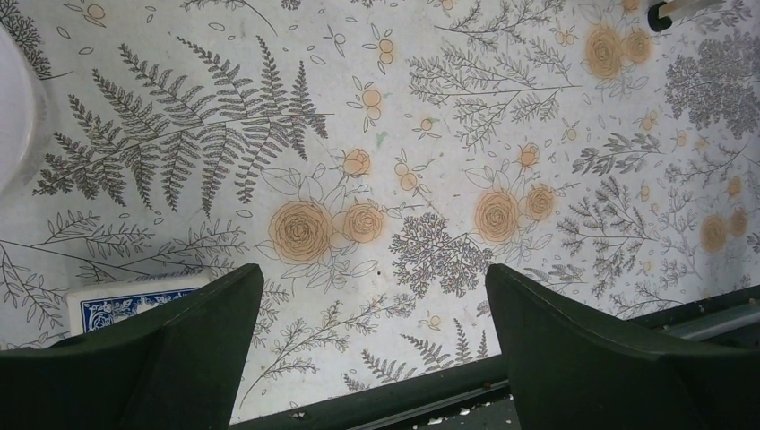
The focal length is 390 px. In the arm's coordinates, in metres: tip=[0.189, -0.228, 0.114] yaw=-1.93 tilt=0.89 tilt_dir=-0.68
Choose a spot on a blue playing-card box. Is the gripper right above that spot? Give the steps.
Blue playing-card box: at (125, 300)
Spot straight below the gripper: (319, 241)
Error right in the image ≈ -0.105 m
Error up in the image ≈ -0.025 m
Image right, in the arm's axes = (cos(yaw), sin(yaw)) = (cos(-1.93), sin(-1.93)) = (-0.352, -0.936)
Image up, in the arm's axes = (-sin(yaw), cos(yaw)) = (0.936, -0.352)
Move = error right * image right + error up * image up = -0.105 * (-0.352, -0.936) + (-0.025) * (0.936, -0.352) = (0.014, 0.107) m
Goal = tip + move = (0.189, -0.228) + (0.014, 0.107) = (0.203, -0.121) m
Length of the move = sqrt(0.014^2 + 0.107^2) = 0.108 m
Lined up (within 0.02 m)? 0.108 >= 0.02, so no
